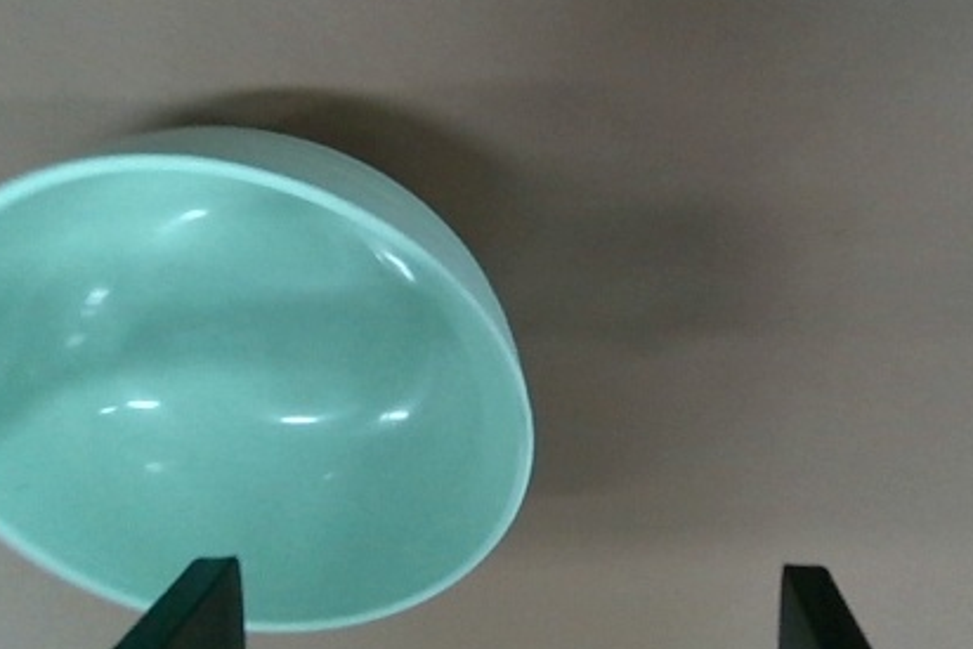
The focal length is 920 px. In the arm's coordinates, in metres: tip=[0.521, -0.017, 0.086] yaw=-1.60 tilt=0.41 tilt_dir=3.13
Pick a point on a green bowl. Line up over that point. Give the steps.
Green bowl: at (187, 343)
Where the gripper would land: (527, 416)
Offset right in the image ≈ -0.093 m
Offset up in the image ≈ -0.009 m, ignoring height (the point only appears above the landing spot because of the viewpoint)
Image right, in the arm's axes = (cos(yaw), sin(yaw)) = (cos(-1.60), sin(-1.60)) = (-0.029, -1.000)
Image up, in the arm's axes = (-sin(yaw), cos(yaw)) = (1.000, -0.029)
Move = offset right * image right + offset up * image up = -0.093 * (-0.029, -1.000) + (-0.009) * (1.000, -0.029) = (-0.006, 0.093) m
New position = tip + move = (0.521, -0.017) + (-0.006, 0.093) = (0.515, 0.076) m
Length of the move = sqrt((-0.006)^2 + 0.093^2) = 0.093 m
Already lined up (within 0.02 m)? 0.093 >= 0.02, so no
